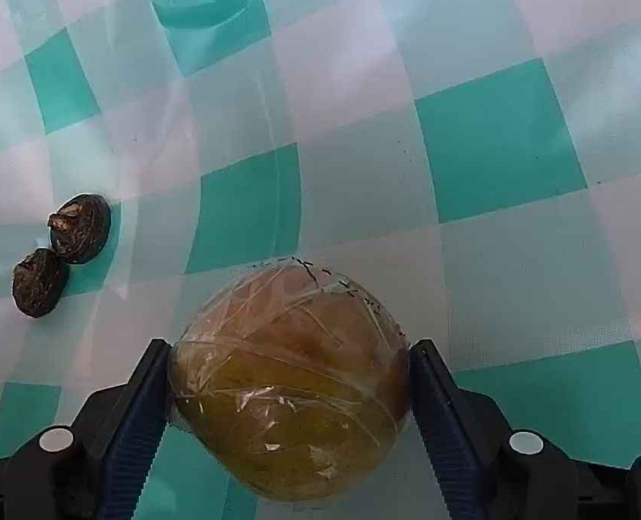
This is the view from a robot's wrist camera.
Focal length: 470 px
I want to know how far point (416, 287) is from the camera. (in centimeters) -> About 15.4 centimeters.
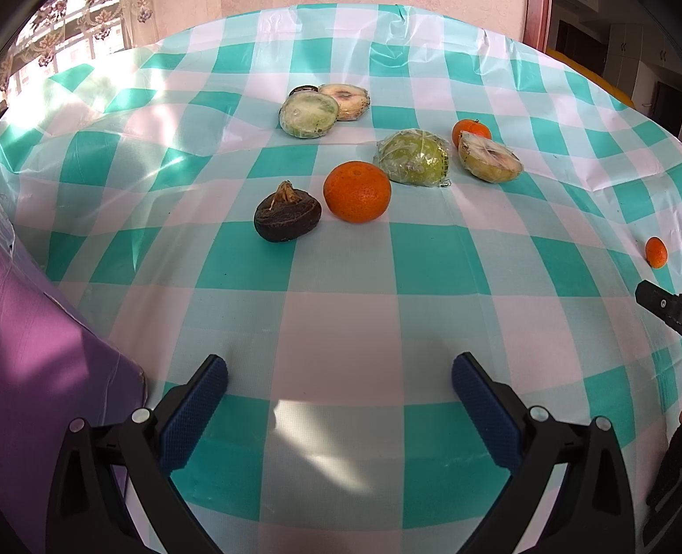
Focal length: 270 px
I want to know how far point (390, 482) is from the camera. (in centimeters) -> About 8.4 centimeters.
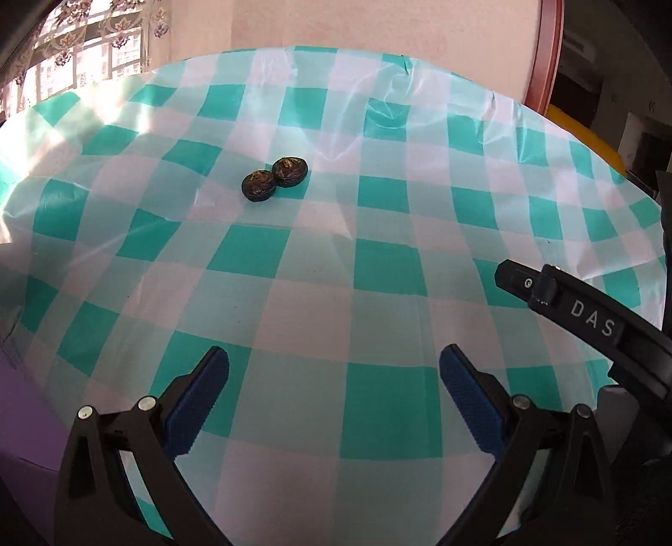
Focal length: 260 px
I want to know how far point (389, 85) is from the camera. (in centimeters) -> About 25.7 centimeters.
